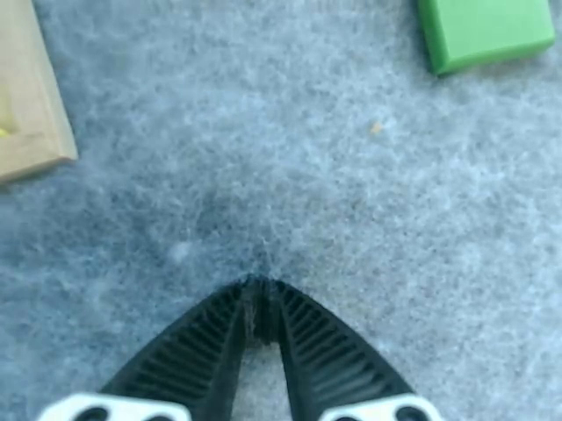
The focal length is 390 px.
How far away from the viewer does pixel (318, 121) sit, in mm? 125 mm
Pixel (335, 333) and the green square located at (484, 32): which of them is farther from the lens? The green square located at (484, 32)
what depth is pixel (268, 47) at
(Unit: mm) 123 mm
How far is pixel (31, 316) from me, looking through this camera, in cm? 11.7 cm
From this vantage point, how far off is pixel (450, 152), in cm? 13.0 cm
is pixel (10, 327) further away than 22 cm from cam Nope
